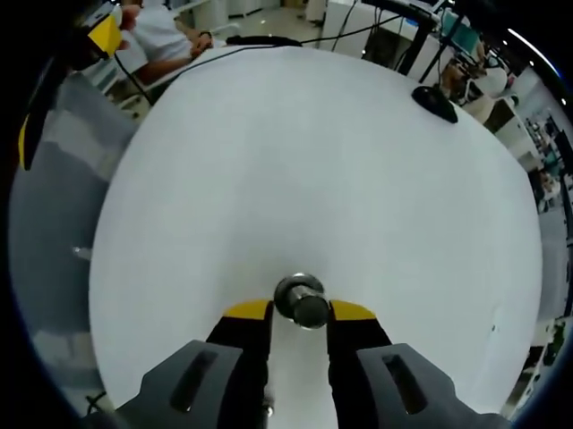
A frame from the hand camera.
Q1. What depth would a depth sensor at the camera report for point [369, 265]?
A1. ~5.8 inches

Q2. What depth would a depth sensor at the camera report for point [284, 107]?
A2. ~7.6 inches

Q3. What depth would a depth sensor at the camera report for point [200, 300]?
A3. ~5.1 inches

